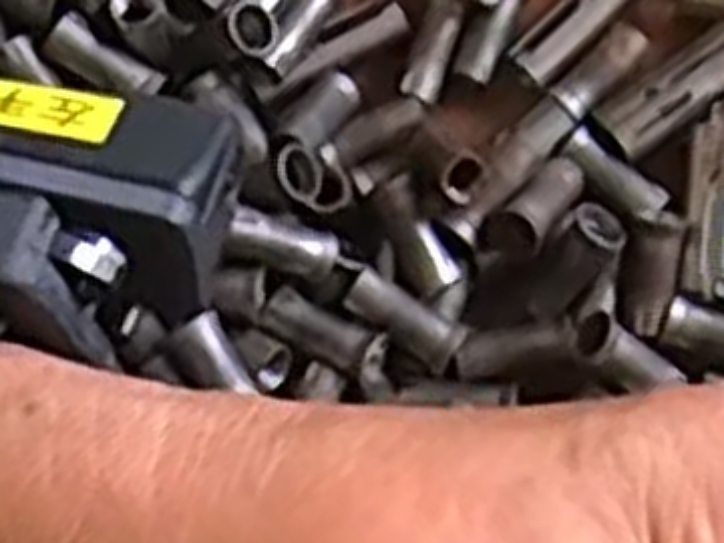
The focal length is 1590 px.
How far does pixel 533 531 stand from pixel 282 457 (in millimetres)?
35

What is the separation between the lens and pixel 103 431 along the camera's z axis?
8.61 inches

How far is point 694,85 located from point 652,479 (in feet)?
0.46

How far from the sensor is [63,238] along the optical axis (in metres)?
0.24

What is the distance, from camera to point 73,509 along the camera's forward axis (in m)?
0.22

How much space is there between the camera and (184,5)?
1.113 ft

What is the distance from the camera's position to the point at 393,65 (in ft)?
1.14

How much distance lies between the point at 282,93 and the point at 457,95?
0.04 m

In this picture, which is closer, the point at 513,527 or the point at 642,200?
the point at 513,527

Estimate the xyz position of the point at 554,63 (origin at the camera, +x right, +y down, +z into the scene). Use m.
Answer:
(0.041, -0.045, 0.337)

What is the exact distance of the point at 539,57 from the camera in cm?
33.6

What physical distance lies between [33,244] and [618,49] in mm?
154

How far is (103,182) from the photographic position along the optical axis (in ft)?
0.79

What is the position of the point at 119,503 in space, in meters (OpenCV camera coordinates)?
(-0.032, 0.030, 0.215)

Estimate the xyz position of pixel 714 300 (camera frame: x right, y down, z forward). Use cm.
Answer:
(7.3, 0.6, 32.5)

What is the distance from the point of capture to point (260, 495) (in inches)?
8.30

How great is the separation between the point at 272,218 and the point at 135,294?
72 mm

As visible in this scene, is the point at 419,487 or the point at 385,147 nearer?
the point at 419,487

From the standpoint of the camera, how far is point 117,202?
238mm
